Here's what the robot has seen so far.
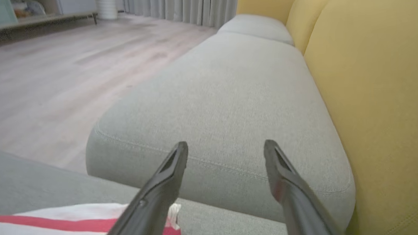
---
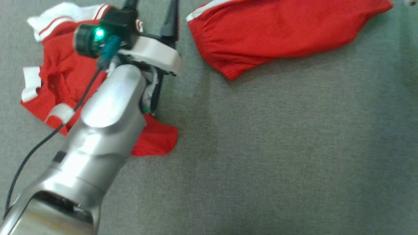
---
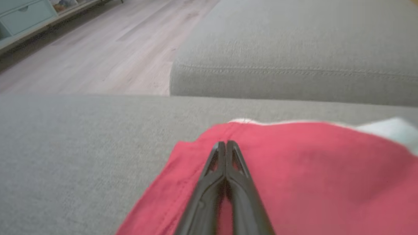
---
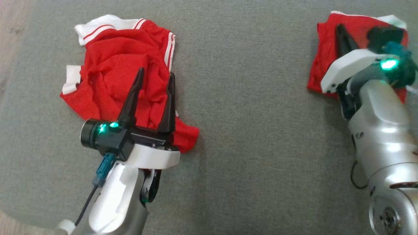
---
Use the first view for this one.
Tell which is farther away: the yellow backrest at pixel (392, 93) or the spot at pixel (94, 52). the spot at pixel (94, 52)
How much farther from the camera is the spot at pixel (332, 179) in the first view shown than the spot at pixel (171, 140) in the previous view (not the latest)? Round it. 15 cm
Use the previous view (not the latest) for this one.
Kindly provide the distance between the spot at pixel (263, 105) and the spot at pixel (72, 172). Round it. 19 cm
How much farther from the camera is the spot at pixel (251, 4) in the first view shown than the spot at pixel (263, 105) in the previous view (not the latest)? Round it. 198 cm
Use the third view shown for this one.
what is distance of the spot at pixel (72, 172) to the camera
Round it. 16 cm
